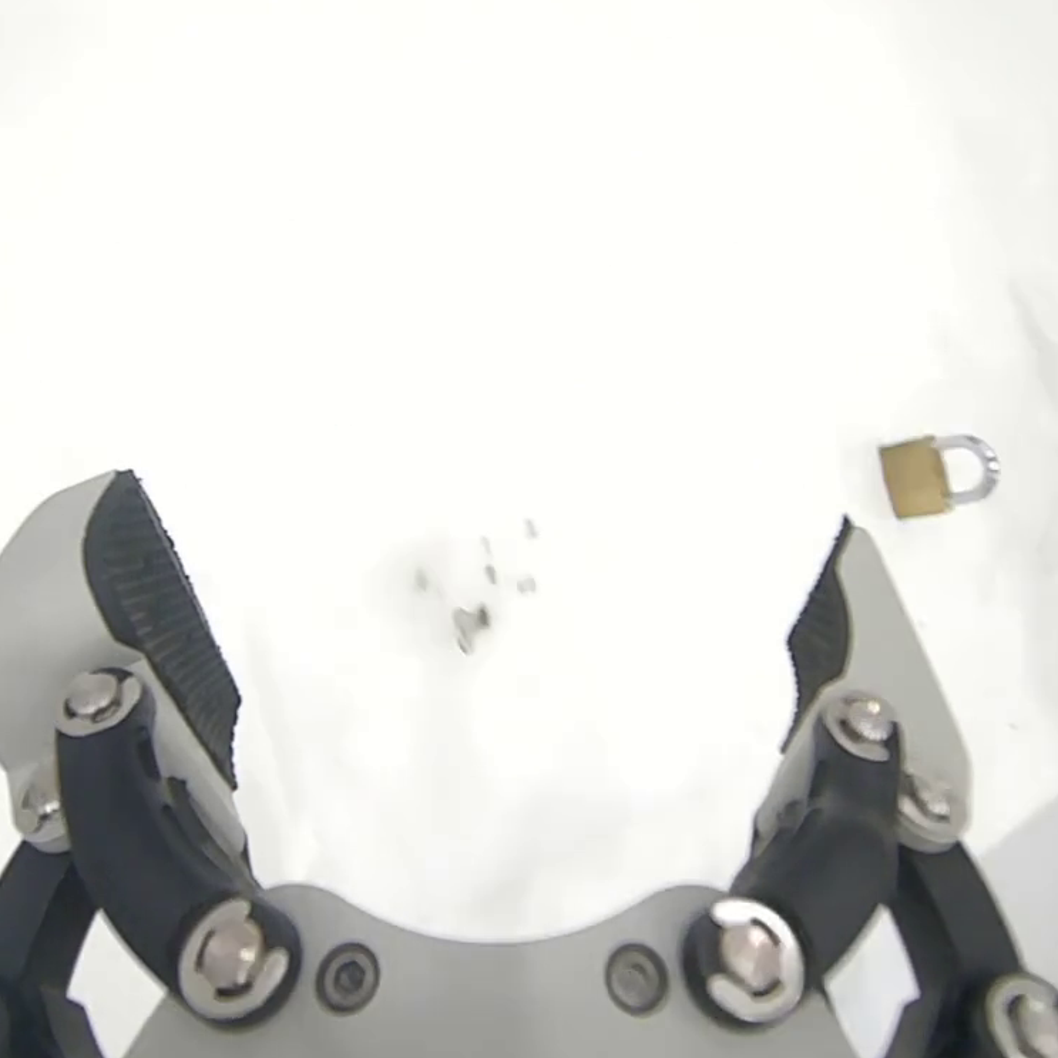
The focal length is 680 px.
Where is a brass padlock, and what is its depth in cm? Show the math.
Position in the image: (913, 469)
Edge pixels: (934, 437), (950, 510)
Apparent size = √((950 − 934)² + (510 − 437)²) = 75 px
Physical size ≈ 4.1 cm
Depth = focal length × physical size / apparent size = 680 × 4.1 / 75 = 37.2 cm
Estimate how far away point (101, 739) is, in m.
0.079
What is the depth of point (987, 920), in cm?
7.5
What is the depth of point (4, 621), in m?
0.092
